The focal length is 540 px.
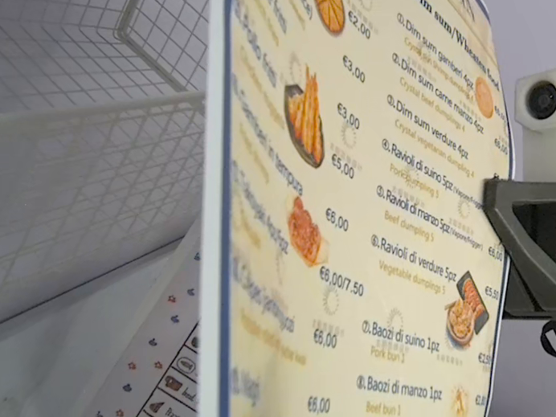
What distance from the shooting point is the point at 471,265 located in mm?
227

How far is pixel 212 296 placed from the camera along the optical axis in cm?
8.9

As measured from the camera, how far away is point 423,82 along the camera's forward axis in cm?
20.8

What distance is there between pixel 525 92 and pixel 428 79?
0.129 m

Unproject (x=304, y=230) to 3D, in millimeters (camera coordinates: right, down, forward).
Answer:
(8, 5, 146)

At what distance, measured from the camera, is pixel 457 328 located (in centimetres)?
21.8

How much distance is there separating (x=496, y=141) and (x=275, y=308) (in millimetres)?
177

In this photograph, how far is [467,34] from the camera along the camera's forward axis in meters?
0.238

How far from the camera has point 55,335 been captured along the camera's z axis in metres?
0.603

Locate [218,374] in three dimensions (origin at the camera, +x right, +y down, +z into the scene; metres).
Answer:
(-0.008, 0.024, 0.087)

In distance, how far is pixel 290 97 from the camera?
0.456ft

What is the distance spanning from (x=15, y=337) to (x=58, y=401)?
0.247 feet

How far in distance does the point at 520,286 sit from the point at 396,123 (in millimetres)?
127

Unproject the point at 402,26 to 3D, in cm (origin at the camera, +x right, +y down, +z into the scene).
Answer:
(4.8, -6.5, 19.9)

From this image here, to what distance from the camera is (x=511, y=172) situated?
261 mm

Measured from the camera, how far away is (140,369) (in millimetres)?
500
